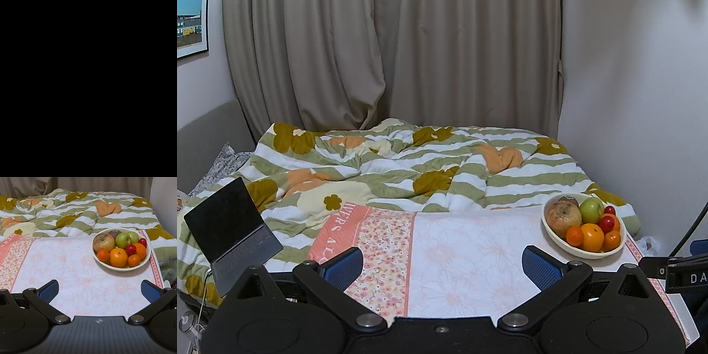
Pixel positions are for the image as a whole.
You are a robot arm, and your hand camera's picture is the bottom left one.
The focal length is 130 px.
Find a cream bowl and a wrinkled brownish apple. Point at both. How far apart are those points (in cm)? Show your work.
Cream bowl: at (148, 256), depth: about 38.3 cm
Wrinkled brownish apple: at (103, 242), depth: about 39.0 cm
Offset across the image: about 14.6 cm
Depth offset = 39.0 - 38.3 = 0.7 cm
Straight-line distance = sqrt(offset across the image^2 + depth offset^2) = sqrt(14.6^2 + 0.7^2) = 14.6 cm
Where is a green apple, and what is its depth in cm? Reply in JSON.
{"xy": [123, 240], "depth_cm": 38.6}
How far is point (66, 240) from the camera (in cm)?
49.8
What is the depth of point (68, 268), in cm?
40.1
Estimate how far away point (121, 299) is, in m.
0.323
